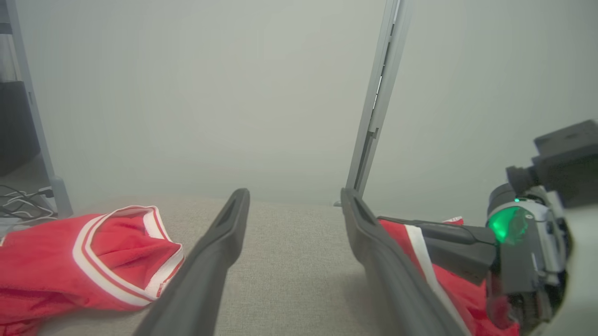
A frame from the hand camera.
Pixel (402, 199) further away than the wall at (187, 94)? (Y/N) -> Y
Pixel (286, 53) further away than pixel (188, 167)? (Y/N) -> N
Give the depth of pixel (52, 46) relative to the camera. Use centimeters. No need to be exact. Reply in plain English. -> 55 cm.
what is distance between the wall at (187, 94) and pixel (220, 146)
Use centimeters. No need to be exact. Reply in plain English. -> Around 17 cm, point to point.
From pixel (402, 199), how far is pixel (325, 149) (centimeters)? No need to be exact. Reply in plain English. -> It's about 33 cm.
depth of pixel (325, 149)
Use centimeters. No need to be exact. Reply in plain English. -> Roughly 71 cm.
distance from camera to pixel (220, 146) (centimeters)? No need to be exact. Reply in plain English. -> That's 69 cm.
